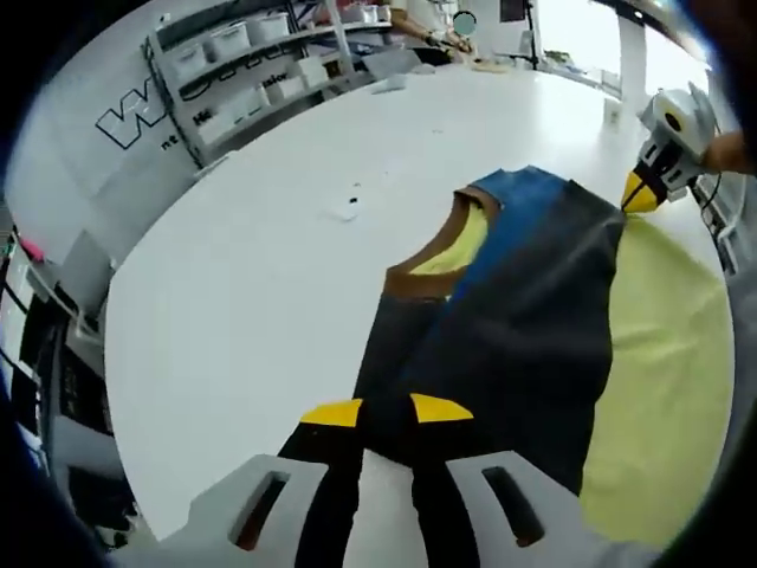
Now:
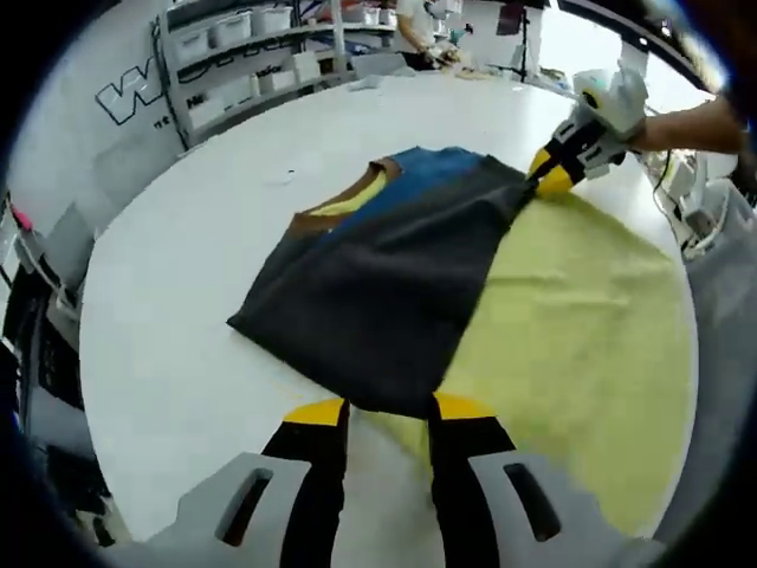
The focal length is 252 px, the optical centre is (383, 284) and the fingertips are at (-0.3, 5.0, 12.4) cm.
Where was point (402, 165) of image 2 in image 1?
[497, 196]
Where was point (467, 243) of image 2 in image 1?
[589, 301]
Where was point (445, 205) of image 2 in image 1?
[558, 251]
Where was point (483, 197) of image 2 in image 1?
[589, 239]
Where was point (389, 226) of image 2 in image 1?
[516, 289]
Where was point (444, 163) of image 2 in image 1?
[533, 192]
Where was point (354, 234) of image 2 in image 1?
[479, 304]
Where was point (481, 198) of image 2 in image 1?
[590, 241]
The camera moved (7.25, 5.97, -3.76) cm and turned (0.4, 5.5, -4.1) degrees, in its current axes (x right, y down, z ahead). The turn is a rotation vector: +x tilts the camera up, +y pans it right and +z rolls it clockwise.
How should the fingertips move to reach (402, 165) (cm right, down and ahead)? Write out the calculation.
Match in image 1: (497, 196)
Lens distortion: too large to triangulate
Depth by eye ≈ 26.7 cm
Right of the camera ≈ 2.2 cm
Down from the camera ≈ -13.7 cm
From the fingertips = (right, down, depth) - fingertips = (2.2, -13.7, 26.7) - (-0.3, 5.0, 12.4) = (2.5, -18.7, 14.3) cm
Between the fingers? no
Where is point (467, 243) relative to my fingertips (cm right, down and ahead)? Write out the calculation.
Match in image 1: (589, 301)
Lens distortion: too large to triangulate
Depth by eye ≈ 19.4 cm
Right of the camera ≈ 6.8 cm
Down from the camera ≈ -3.3 cm
From the fingertips = (right, down, depth) - fingertips = (6.8, -3.3, 19.4) - (-0.3, 5.0, 12.4) = (7.1, -8.3, 7.0) cm
Between the fingers? no
